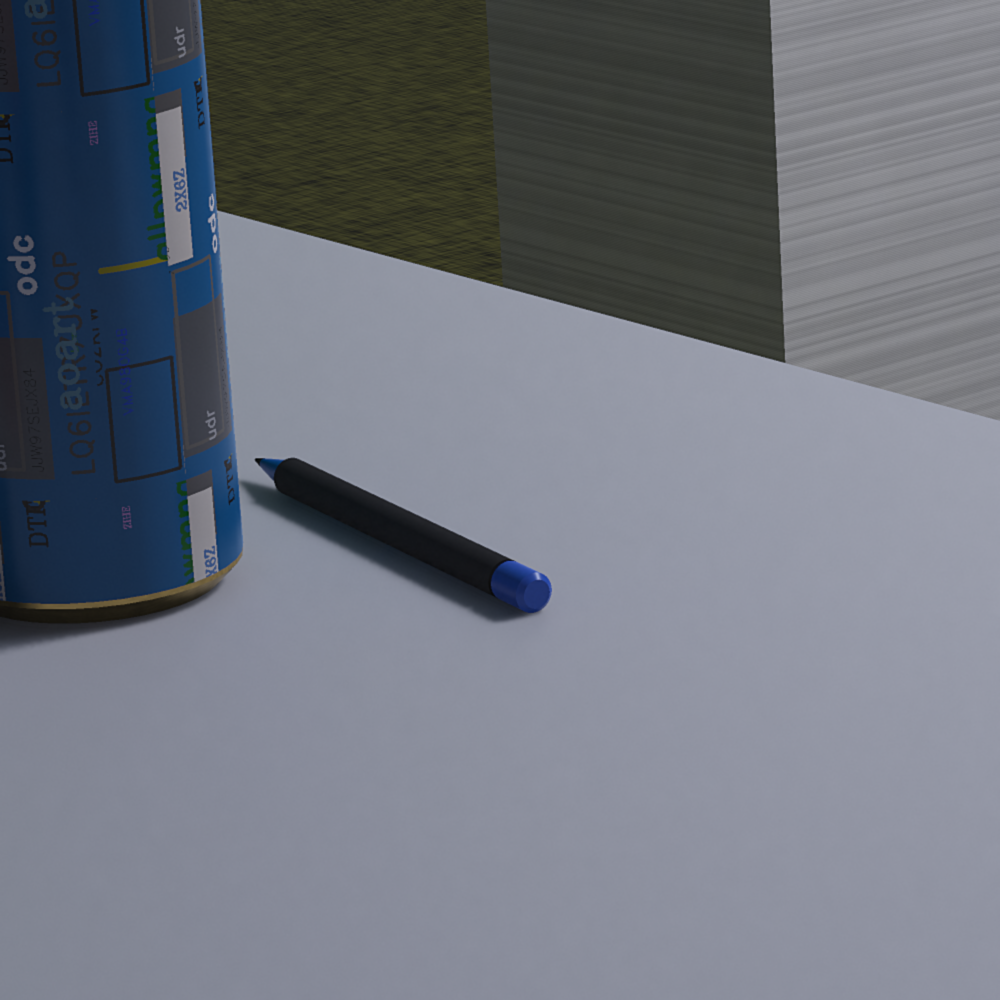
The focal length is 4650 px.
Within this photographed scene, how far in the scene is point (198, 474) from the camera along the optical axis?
0.801 m

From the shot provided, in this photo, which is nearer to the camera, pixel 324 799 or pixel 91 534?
pixel 324 799

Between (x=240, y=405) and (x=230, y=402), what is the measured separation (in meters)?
0.116

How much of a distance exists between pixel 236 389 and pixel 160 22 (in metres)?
0.172

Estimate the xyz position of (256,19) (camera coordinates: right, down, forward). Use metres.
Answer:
(-0.259, -0.511, 4.937)

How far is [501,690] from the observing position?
756 millimetres

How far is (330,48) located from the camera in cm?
476.7

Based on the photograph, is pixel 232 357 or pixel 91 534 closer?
pixel 91 534

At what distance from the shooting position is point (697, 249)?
1.725 meters

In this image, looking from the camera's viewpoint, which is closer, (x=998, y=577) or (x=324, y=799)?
(x=324, y=799)

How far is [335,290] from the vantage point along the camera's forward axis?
39.78 inches

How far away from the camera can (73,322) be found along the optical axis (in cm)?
78.2

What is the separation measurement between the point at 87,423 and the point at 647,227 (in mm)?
971

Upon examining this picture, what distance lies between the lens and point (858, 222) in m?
1.707

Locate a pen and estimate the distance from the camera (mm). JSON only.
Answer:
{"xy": [410, 533], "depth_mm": 822}

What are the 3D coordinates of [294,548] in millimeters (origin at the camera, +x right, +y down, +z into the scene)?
(-37, 9, 836)

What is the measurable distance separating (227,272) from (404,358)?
90 mm

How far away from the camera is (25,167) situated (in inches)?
30.48
